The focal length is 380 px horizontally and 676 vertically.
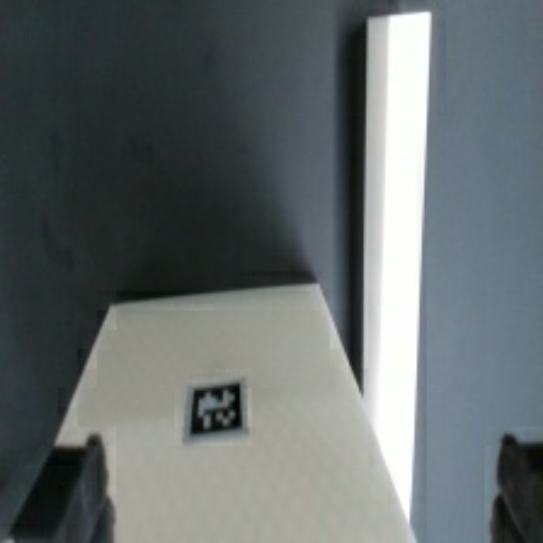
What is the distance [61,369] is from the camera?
0.714ft

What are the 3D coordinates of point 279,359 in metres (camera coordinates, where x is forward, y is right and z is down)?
(0.176, 0.002, 0.024)

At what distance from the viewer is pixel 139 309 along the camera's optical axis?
0.208 meters

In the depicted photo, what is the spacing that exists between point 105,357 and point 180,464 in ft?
0.211

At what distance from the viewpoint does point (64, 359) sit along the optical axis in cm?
21.7

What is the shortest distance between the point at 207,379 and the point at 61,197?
0.102 m

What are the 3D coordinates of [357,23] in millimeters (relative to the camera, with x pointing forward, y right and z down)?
(207, 44, -74)

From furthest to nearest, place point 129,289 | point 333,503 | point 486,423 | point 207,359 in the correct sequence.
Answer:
point 486,423 → point 129,289 → point 207,359 → point 333,503

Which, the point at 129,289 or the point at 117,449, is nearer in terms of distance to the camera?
the point at 117,449

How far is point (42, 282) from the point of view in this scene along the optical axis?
0.682 feet

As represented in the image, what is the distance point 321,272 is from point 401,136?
64 mm

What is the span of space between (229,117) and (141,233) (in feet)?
0.197

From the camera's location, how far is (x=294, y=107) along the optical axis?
0.210 metres

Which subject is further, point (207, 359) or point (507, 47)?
point (507, 47)

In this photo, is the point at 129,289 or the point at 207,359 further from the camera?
the point at 129,289

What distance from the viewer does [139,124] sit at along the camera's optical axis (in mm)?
201

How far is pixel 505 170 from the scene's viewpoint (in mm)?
233

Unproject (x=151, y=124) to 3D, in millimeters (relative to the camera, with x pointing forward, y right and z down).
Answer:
(202, -65, -42)

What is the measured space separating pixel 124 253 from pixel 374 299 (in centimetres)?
13.9

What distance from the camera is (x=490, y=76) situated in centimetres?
22.2

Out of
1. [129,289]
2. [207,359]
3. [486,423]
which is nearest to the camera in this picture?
[207,359]

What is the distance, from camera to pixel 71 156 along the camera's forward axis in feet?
0.653

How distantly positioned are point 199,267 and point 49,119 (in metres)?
0.086
